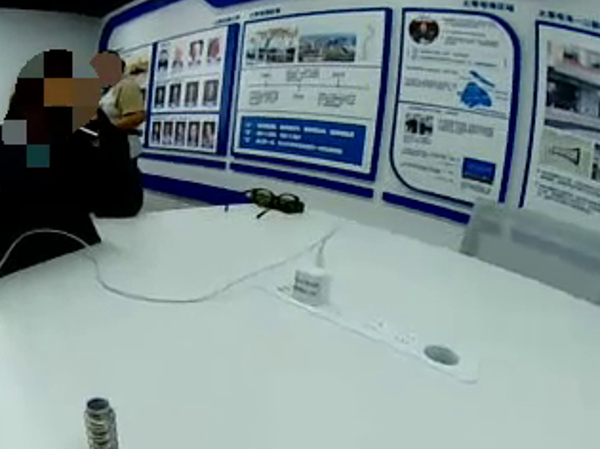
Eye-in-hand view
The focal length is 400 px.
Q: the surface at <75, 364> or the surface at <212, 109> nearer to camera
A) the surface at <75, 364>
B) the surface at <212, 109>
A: A)
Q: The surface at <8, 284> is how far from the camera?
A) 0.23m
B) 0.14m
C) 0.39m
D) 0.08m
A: C)
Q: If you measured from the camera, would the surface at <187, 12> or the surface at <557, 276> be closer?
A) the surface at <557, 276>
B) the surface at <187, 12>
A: A)
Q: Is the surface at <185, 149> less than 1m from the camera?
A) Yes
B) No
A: B)
